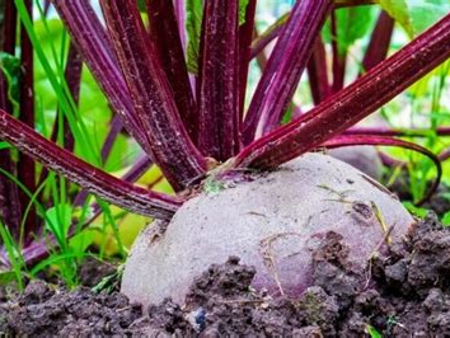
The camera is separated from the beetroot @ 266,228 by 44.8 cm.
